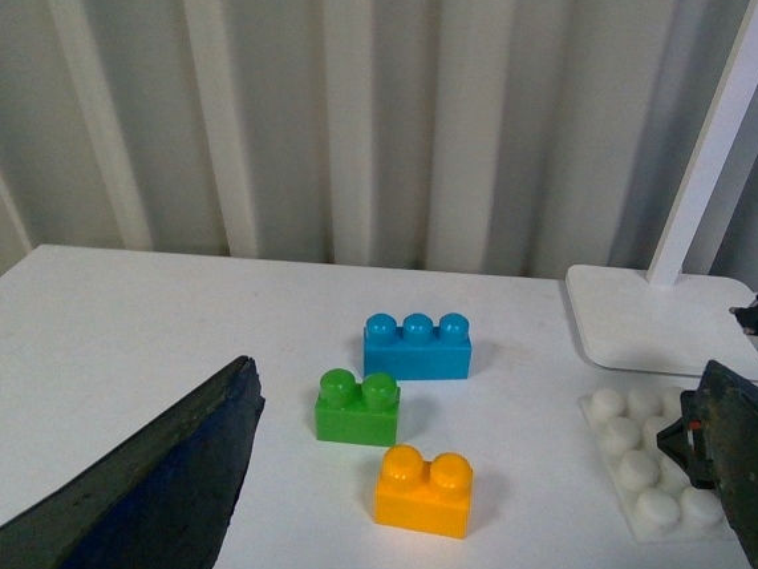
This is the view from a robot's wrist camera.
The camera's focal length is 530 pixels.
What gripper opening do I need for the yellow block at x=426, y=488? Tell me briefly. Answer: 6.3 cm, roughly.
what is distance of the yellow block at x=426, y=488 to the camera
Answer in a sentence. Answer: It's about 35.3 cm away.
What is the longest dimension of the blue three-stud brick at x=418, y=347? Answer in a sentence. Answer: It comes to about 9.7 cm.
So which is further, the blue three-stud brick at x=418, y=347 or the green brick at x=356, y=410? Answer in a sentence. Answer: It's the blue three-stud brick.
Measure the green brick at x=356, y=410 to the yellow block at x=426, y=488, straight line. Tell me briefly. Answer: 8.5 cm
